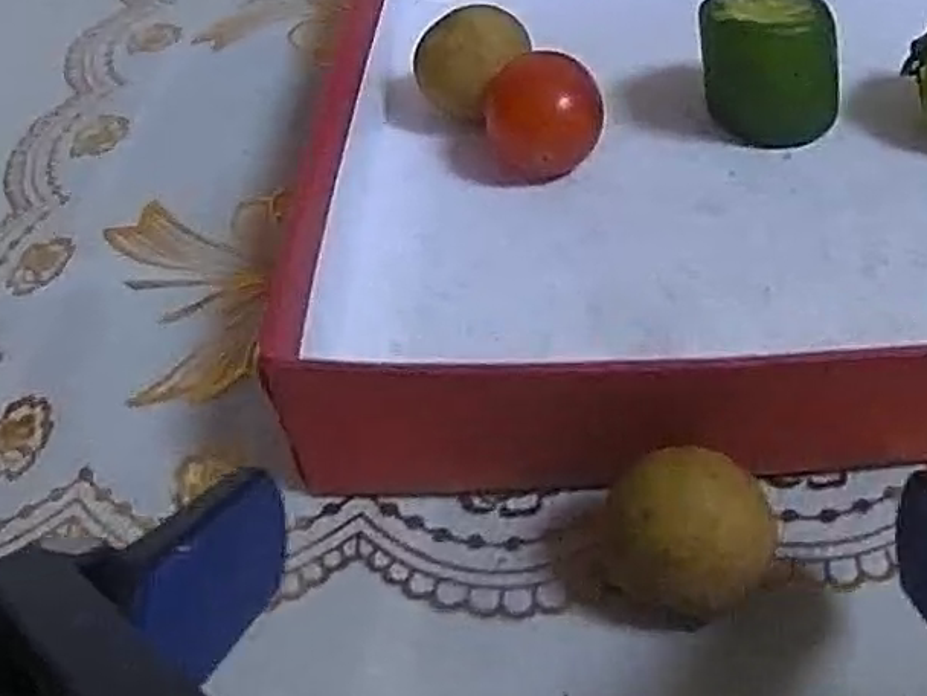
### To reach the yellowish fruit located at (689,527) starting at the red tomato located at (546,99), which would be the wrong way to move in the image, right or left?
Left

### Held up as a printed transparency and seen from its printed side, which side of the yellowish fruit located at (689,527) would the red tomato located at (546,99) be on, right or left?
Left

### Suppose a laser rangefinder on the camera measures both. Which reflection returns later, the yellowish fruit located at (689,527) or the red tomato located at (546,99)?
The red tomato

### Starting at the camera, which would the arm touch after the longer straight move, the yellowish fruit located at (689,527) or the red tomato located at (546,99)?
The red tomato

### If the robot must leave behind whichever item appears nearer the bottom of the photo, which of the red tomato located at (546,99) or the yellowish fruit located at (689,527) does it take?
The red tomato

